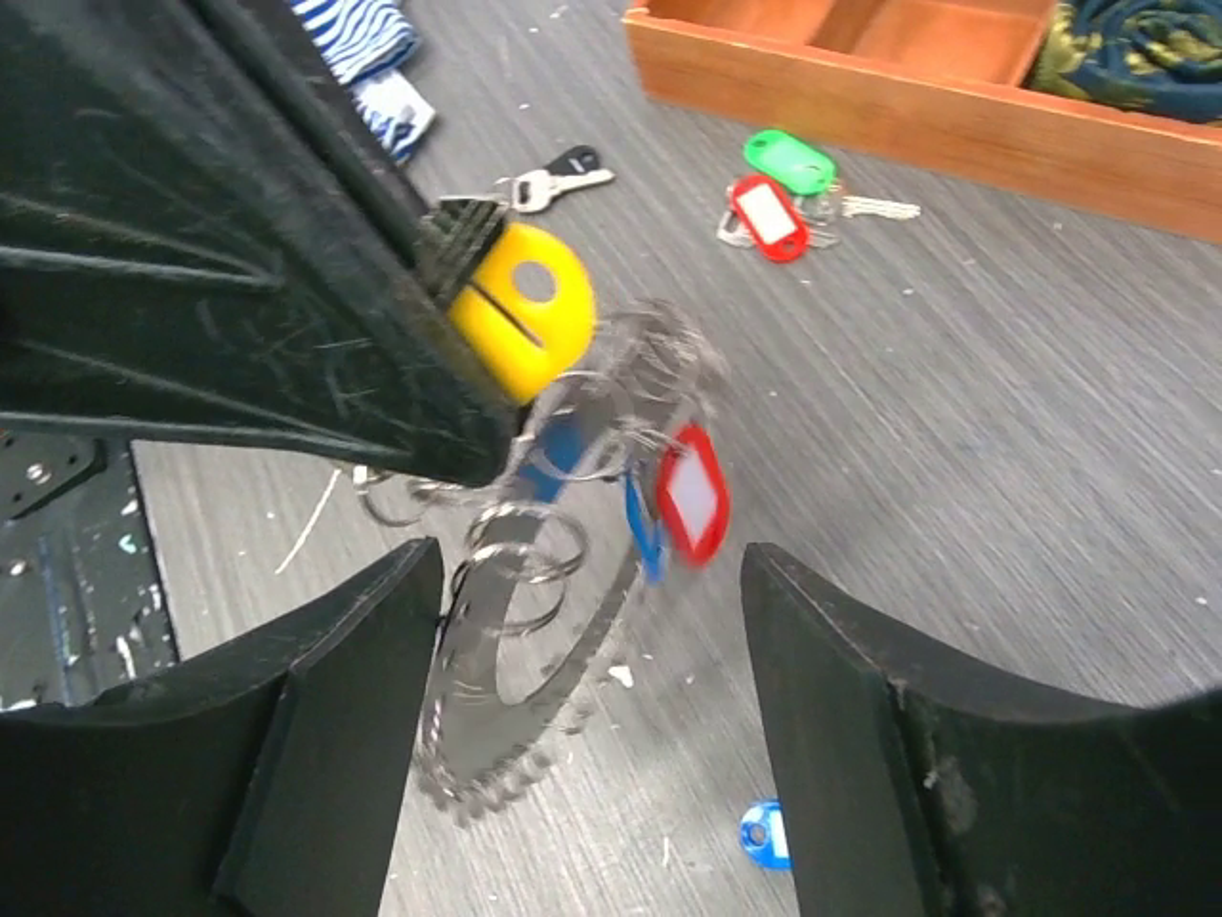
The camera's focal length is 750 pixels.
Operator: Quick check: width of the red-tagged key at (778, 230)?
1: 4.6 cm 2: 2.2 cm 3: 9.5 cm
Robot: 2
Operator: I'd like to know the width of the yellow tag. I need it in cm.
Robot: 1.8 cm
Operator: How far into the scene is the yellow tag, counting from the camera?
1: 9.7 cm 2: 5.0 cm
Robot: 1
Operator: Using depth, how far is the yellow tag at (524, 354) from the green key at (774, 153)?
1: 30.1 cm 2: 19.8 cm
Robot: 1
